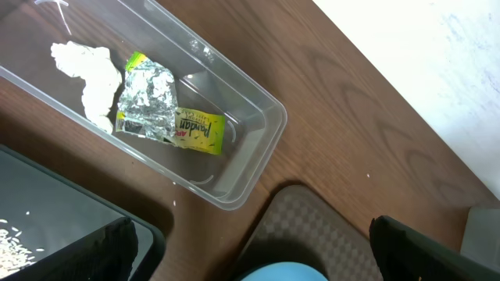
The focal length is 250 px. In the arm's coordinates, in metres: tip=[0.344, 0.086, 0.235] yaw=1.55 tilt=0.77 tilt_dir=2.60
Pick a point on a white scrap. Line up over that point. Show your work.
White scrap: at (82, 61)
Going straight down, the gripper lands at: (163, 201)
Offset right in the picture: about -0.098 m
Offset up in the picture: about 0.150 m
Picture right, in the arm's axes = (cos(yaw), sin(yaw)) = (cos(1.55), sin(1.55)) = (0.021, 1.000)
Picture up, in the arm's axes = (-sin(yaw), cos(yaw)) = (-1.000, 0.021)
Move = offset right * picture right + offset up * picture up = -0.098 * (0.021, 1.000) + 0.150 * (-1.000, 0.021) = (-0.152, -0.095) m
New position = tip + move = (0.344, 0.086) + (-0.152, -0.095) = (0.192, -0.009) m
Length of the move = sqrt((-0.152)^2 + (-0.095)^2) = 0.179 m
Already lined up (within 0.02 m)? 0.179 >= 0.02, so no
